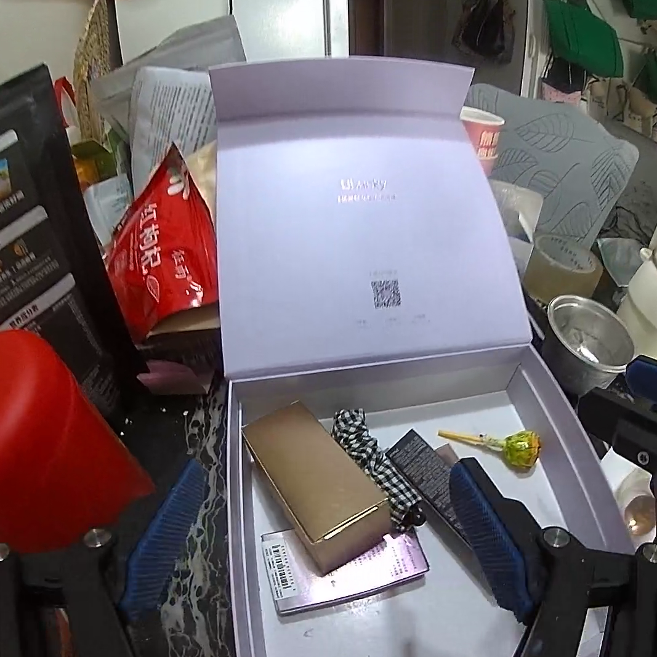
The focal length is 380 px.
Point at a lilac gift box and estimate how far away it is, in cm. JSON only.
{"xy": [370, 286], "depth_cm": 25.0}
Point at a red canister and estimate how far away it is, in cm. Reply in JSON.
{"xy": [15, 451], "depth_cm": 10.6}
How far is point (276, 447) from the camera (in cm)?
21.6
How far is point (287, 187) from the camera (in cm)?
26.0
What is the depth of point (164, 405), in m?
0.30
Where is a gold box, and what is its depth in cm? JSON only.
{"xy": [336, 509], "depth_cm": 17.6}
